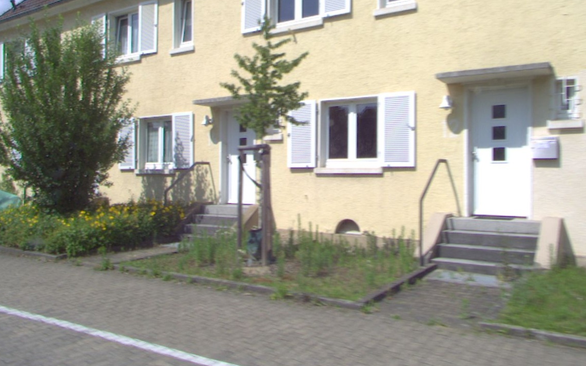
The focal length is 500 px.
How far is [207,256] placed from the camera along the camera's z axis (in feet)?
26.1

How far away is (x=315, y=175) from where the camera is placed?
10.4 meters

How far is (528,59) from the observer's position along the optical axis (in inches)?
319

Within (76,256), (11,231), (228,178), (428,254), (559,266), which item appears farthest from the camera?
(228,178)

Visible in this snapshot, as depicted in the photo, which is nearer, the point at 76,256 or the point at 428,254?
the point at 428,254

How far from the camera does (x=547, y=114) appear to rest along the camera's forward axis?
798 centimetres

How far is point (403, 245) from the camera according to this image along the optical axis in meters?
8.33

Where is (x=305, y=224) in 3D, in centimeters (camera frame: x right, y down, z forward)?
(26, 82, 1046)

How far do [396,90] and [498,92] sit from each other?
1773 millimetres

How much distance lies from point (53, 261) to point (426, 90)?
7.02 metres

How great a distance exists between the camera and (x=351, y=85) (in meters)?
9.87

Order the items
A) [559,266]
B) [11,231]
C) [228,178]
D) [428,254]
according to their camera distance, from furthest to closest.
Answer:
[228,178] > [11,231] > [428,254] > [559,266]

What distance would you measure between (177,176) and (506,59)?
7.92m

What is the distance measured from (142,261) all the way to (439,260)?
15.2 ft

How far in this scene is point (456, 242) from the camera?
8078 millimetres

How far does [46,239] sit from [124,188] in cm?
486

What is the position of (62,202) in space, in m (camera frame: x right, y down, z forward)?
(-4.74, 0.38, 10.33)

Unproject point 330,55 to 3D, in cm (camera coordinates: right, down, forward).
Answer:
(75, -249, 1013)

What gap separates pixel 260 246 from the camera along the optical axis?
755 cm

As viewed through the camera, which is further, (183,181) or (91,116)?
(183,181)

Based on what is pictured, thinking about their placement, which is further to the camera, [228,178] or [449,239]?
[228,178]

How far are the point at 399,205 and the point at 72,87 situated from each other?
671 centimetres

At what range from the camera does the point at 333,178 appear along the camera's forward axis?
1011 centimetres
